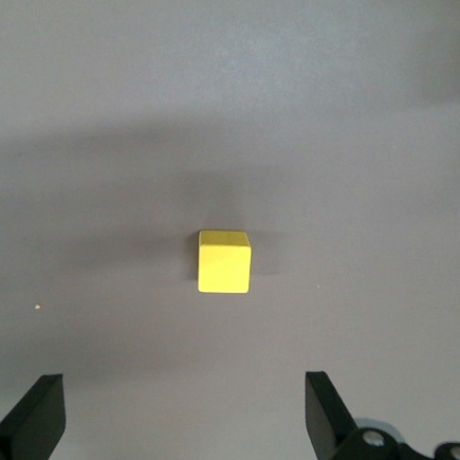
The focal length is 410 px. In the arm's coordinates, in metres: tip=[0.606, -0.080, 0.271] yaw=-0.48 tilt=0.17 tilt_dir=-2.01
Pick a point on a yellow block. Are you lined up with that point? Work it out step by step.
Yellow block: at (224, 260)
Going straight down, the gripper lands at: (196, 213)
Offset right in the picture ≈ 0.027 m
Offset up in the picture ≈ -0.034 m
Picture right, in the arm's axes = (cos(yaw), sin(yaw)) = (cos(-0.48), sin(-0.48)) = (0.887, -0.462)
Picture up, in the arm's axes = (-sin(yaw), cos(yaw)) = (0.462, 0.887)
Move = offset right · picture right + offset up · picture up = 0.027 · (0.887, -0.462) + (-0.034) · (0.462, 0.887) = (0.008, -0.043) m
Goal = tip + move = (0.606, -0.080) + (0.008, -0.043) = (0.614, -0.123) m
Length of the move = √(0.008² + (-0.043)²) = 0.044 m
Lined up (within 0.02 m)? 0.044 ≥ 0.02, so no
